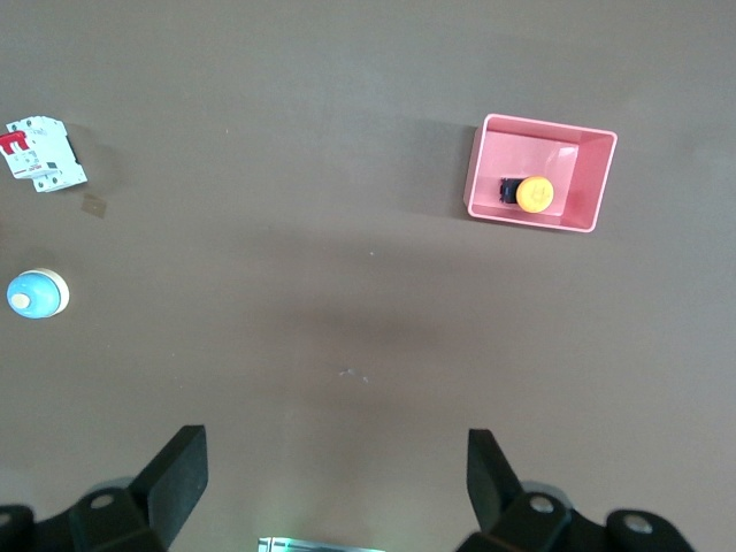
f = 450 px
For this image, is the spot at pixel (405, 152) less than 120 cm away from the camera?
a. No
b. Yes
b
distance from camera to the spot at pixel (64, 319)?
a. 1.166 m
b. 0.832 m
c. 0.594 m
c
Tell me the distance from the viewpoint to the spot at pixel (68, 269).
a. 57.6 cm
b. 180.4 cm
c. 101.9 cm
a
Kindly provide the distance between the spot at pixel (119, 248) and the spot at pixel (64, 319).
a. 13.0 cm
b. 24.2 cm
a
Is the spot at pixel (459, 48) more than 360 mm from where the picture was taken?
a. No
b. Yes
b
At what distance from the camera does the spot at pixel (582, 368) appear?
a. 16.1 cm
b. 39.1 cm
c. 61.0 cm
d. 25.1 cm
c
